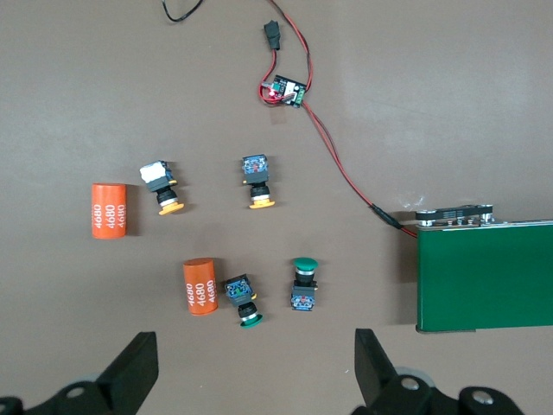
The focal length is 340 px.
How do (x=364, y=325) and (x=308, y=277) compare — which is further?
(x=364, y=325)

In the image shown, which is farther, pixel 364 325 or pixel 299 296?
pixel 364 325

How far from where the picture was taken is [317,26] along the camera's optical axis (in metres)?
0.49

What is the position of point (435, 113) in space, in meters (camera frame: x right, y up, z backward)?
(0.238, 0.149, -0.508)

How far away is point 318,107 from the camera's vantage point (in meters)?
0.51

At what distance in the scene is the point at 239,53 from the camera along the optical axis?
0.50 meters

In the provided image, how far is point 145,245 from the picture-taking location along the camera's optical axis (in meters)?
0.54

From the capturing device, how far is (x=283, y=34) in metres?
0.49

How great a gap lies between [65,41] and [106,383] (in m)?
0.56

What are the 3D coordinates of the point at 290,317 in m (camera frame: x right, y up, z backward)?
(0.019, -0.177, -0.556)

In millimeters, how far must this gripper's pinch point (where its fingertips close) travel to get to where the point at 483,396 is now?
98

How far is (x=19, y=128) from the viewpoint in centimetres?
51.4

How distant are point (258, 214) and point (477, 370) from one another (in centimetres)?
45.6

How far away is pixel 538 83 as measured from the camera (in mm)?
501

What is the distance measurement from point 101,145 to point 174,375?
39.9 cm

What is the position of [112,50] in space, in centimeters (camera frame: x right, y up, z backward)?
(-25.0, 24.1, -49.8)

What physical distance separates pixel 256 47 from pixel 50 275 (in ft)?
1.61

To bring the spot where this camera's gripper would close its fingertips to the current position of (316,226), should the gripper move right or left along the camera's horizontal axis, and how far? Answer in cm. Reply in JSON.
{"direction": "right", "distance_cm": 7.0}

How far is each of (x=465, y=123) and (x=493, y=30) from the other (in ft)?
0.45

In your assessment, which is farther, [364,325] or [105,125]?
[364,325]

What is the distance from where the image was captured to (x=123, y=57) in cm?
49.9

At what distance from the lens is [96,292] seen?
55.1 centimetres

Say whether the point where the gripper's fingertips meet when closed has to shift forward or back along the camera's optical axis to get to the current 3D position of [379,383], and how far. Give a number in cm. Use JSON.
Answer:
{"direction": "back", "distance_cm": 5.1}

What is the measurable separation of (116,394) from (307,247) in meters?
0.44

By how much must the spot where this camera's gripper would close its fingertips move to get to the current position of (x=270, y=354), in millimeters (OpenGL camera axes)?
(-5, -181, -400)
